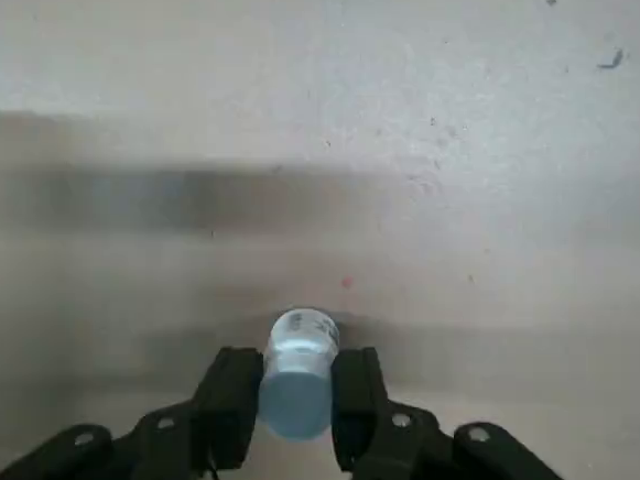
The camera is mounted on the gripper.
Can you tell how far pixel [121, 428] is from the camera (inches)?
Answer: About 8.4 inches
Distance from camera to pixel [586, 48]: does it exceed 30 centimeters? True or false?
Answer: False
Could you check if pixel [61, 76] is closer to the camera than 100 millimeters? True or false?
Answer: False
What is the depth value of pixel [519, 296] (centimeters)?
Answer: About 19.6 centimeters
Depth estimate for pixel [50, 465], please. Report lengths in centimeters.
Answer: About 8.4 centimeters
